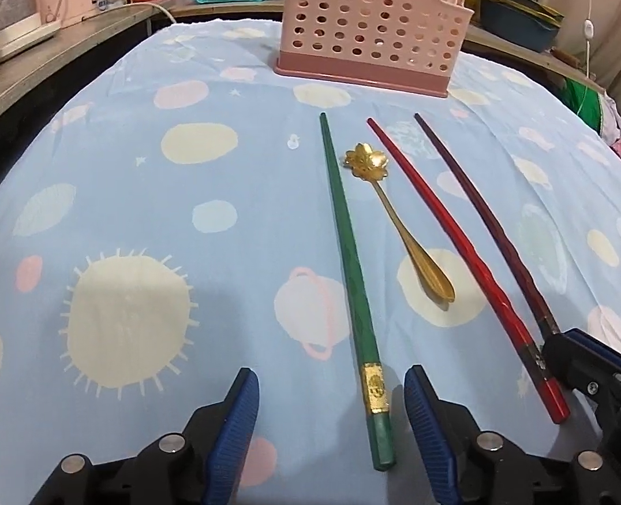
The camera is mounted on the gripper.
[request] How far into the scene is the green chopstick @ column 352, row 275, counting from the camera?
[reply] 16 cm, roughly.
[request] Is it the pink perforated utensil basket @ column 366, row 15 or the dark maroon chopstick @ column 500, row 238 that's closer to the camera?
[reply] Pretty sure it's the dark maroon chopstick.
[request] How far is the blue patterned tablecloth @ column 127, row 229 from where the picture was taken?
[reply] That's 17 cm.
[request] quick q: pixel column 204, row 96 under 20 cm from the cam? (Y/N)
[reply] N
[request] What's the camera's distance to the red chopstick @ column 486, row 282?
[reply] That's 16 cm.
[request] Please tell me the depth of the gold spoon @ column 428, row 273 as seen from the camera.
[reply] Estimated at 16 cm.
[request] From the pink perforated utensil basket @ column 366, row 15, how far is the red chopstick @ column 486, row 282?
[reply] 27 cm
